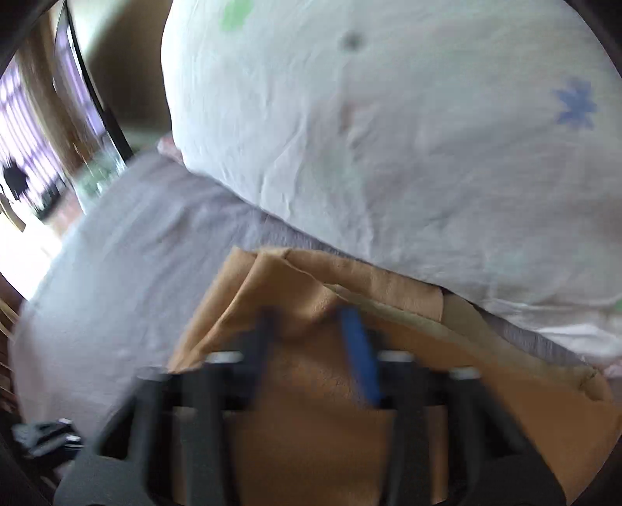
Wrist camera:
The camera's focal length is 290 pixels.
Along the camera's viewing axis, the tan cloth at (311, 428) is 10.4 cm out.
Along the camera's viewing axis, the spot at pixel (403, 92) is 9.8 cm out.
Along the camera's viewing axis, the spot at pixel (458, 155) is 10.5 cm out.
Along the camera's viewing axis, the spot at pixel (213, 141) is 20.7 cm out.
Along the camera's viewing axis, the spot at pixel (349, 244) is 18.8 cm out.
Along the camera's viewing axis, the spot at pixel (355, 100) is 11.5 cm out.
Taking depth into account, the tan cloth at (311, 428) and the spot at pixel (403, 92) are 16.8 cm apart.
